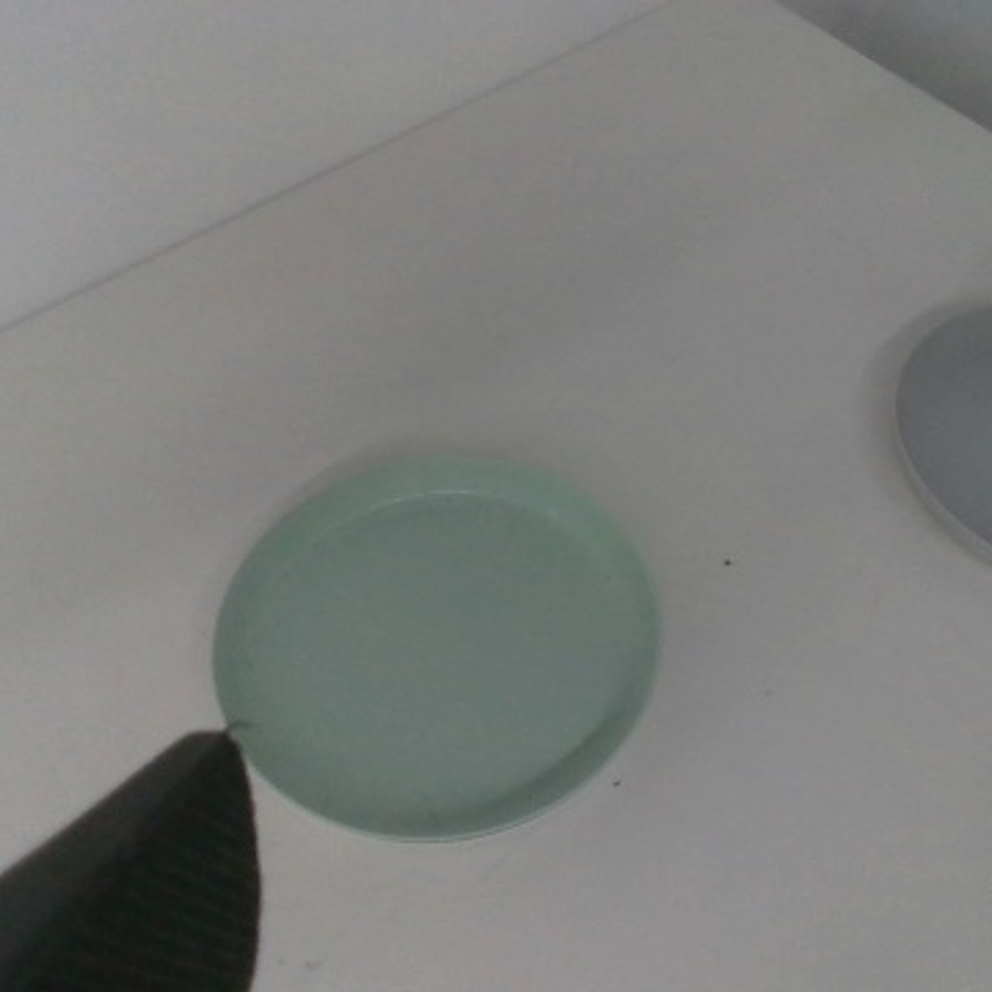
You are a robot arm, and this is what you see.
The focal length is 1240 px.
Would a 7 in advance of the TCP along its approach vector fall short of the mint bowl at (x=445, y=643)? yes
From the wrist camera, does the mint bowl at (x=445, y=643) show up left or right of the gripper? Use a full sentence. In the photo, the mint bowl at (x=445, y=643) is found to the left of the gripper.
